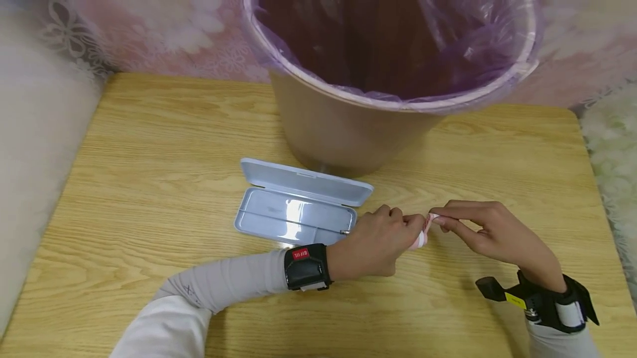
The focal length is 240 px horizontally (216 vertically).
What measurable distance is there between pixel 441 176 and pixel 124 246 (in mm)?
582

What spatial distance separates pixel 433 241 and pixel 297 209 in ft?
0.826

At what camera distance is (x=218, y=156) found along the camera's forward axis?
17.88 inches

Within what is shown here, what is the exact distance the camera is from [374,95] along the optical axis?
17.4 centimetres

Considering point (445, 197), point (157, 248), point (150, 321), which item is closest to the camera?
point (150, 321)

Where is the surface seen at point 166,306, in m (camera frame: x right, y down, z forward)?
(-0.174, 0.165, 0.281)

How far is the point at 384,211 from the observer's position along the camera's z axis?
36.3 centimetres

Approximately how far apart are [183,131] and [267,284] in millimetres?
354

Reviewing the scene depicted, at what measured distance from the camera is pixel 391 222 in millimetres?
327

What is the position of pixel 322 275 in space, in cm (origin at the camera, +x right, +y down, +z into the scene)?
(1.0, 12.9, 28.8)

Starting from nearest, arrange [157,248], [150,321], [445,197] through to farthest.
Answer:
[150,321] → [157,248] → [445,197]

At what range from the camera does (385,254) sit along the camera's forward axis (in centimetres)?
30.8

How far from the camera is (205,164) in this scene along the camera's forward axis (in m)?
0.449

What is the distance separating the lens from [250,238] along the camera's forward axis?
0.408 meters

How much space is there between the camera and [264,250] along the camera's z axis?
0.404 meters

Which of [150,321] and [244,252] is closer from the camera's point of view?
[150,321]

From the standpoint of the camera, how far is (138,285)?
1.245ft

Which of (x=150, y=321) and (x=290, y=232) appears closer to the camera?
(x=150, y=321)

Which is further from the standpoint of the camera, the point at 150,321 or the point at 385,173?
the point at 385,173

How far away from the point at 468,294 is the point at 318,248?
293 millimetres

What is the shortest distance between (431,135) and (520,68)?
30.7 centimetres

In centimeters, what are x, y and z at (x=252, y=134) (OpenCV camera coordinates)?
(-12.1, -9.7, 47.1)

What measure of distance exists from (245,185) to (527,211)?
1.743 feet
